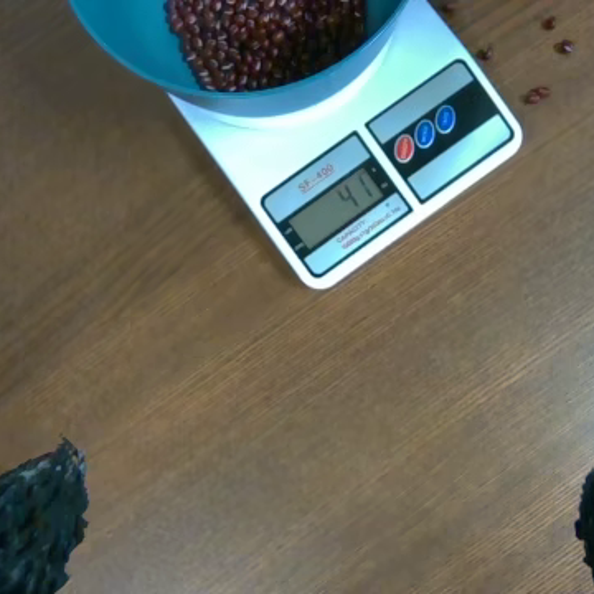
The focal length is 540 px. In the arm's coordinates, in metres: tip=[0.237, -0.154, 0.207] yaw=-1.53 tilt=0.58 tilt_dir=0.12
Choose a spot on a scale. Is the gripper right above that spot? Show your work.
Scale: pixel (347, 167)
Where the gripper would land: (359, 400)
Error right in the image ≈ -0.008 m
Error up in the image ≈ 0.131 m
Image right, in the arm's axes = (cos(yaw), sin(yaw)) = (cos(-1.53), sin(-1.53)) = (0.041, -0.999)
Image up, in the arm's axes = (-sin(yaw), cos(yaw)) = (0.999, 0.041)
Move = error right * image right + error up * image up = -0.008 * (0.041, -0.999) + 0.131 * (0.999, 0.041) = (0.131, 0.013) m
New position = tip + move = (0.237, -0.154) + (0.131, 0.013) = (0.368, -0.141) m
Length of the move = sqrt(0.131^2 + 0.013^2) = 0.132 m
Lined up (within 0.02 m)? 0.132 >= 0.02, so no
